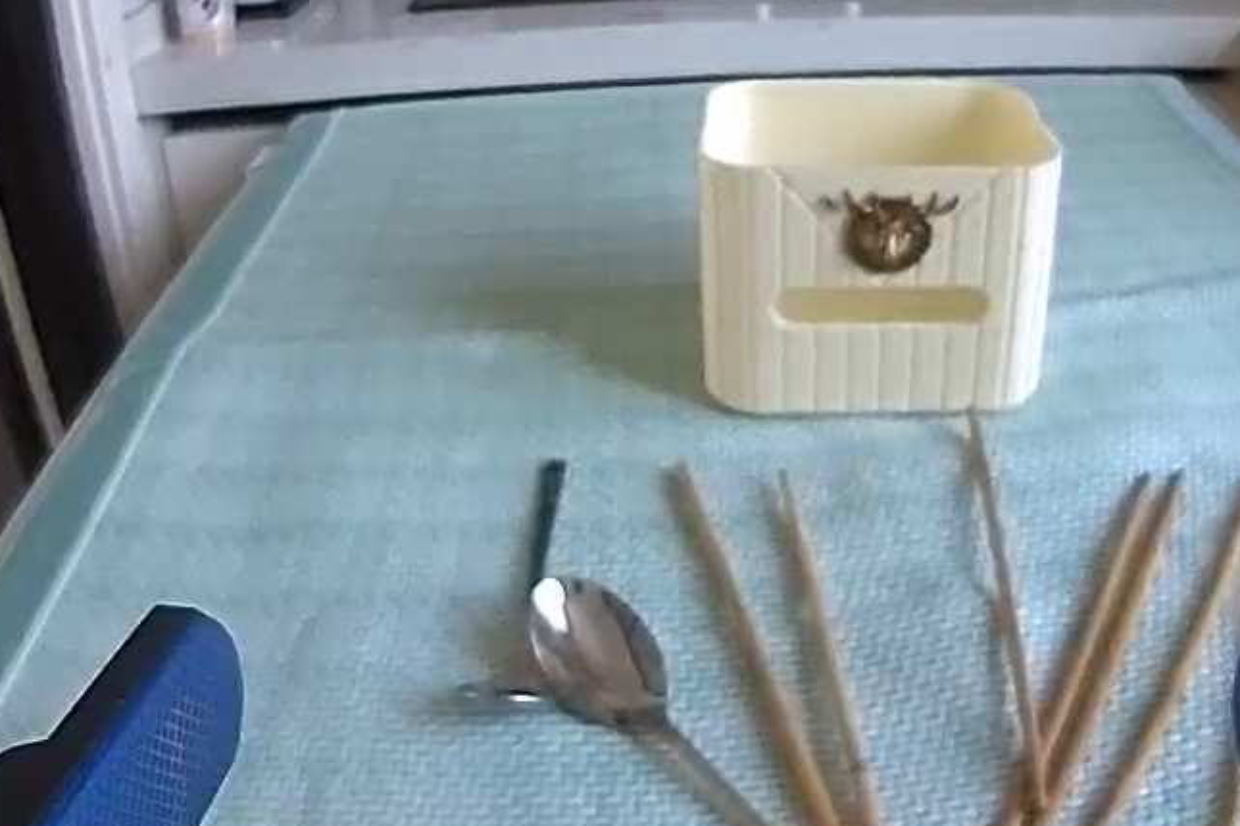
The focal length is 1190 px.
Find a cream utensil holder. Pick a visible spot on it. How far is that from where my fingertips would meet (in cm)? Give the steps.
Where the fingertips would meet: pixel (727, 592), depth ~ 13.1 cm
Cream utensil holder: pixel (873, 219), depth ~ 51.0 cm
Ahead = object depth - fingertip depth = 51.0 - 13.1 = 37.9 cm
Right of the fingertips ~ 6.2 cm
Down from the fingertips ~ -6.2 cm
Total distance = sqrt(ahead**2 + right**2 + down**2) = sqrt(37.9**2 + 6.2**2 + (-6.2)**2) = 38.9 cm
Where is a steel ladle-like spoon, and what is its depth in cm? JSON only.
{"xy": [596, 654], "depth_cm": 39.2}
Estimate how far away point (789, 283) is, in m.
0.530
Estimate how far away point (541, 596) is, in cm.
40.8
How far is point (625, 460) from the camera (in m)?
0.531
